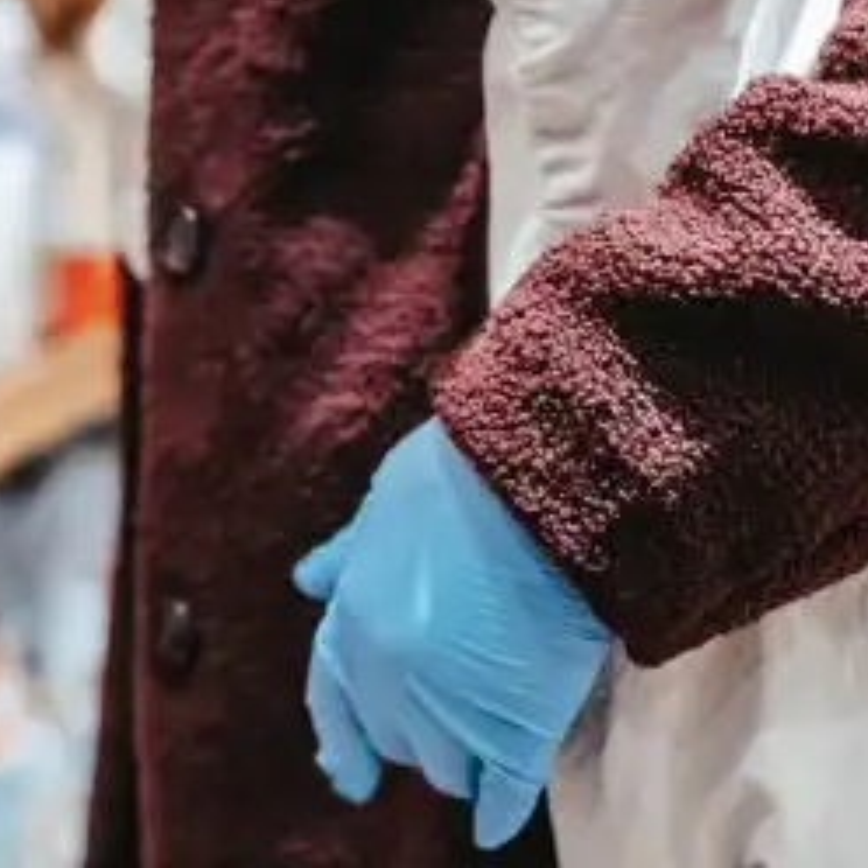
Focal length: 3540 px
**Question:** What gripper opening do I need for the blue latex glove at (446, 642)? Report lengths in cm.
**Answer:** 8.7 cm.

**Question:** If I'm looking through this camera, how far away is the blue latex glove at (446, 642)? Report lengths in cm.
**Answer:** 105.7 cm.

